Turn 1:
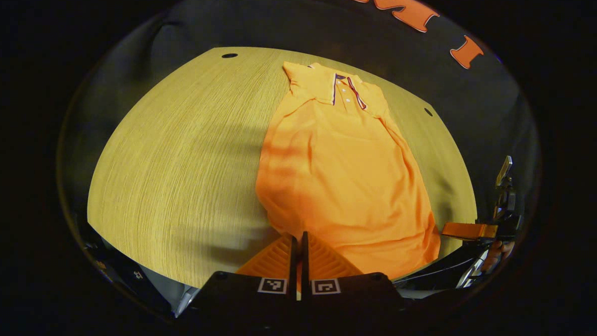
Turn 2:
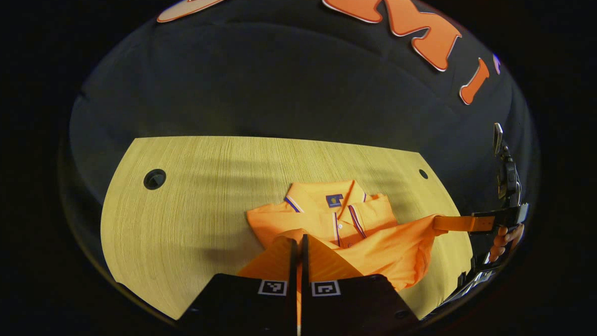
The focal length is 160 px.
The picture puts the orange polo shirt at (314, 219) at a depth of 266mm.
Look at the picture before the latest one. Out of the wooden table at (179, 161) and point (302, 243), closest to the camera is point (302, 243).
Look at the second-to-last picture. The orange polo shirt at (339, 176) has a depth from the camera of 223mm.
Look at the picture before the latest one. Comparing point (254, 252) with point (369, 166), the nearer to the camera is point (254, 252).
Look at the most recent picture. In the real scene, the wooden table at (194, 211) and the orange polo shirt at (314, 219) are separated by 212mm, point to point.
